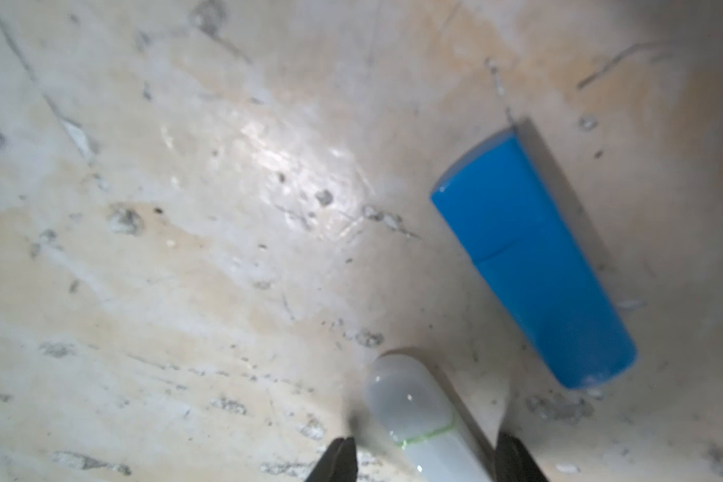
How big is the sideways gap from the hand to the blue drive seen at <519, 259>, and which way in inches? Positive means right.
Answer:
0.7
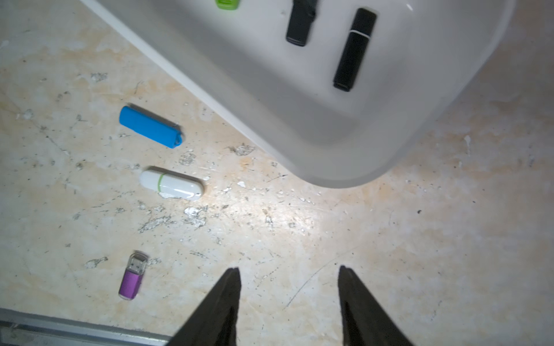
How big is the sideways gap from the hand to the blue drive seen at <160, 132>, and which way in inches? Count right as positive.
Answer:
-4.3
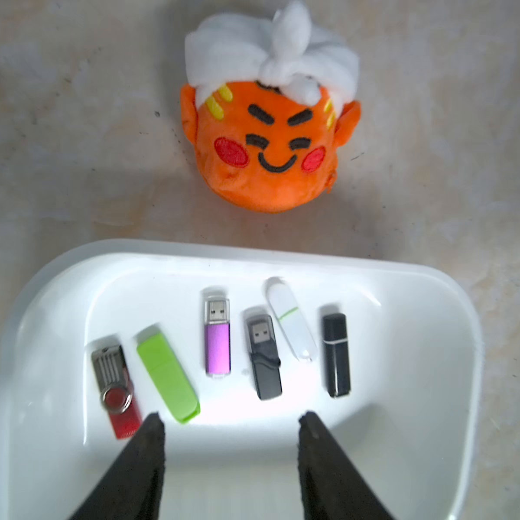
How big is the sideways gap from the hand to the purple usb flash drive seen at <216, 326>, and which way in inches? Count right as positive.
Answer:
-0.7
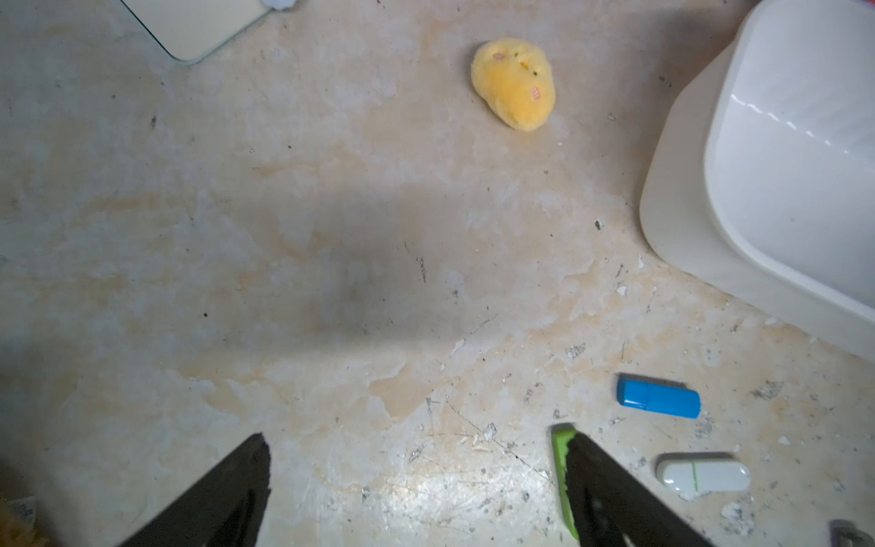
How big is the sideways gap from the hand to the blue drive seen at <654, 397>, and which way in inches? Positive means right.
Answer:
5.8
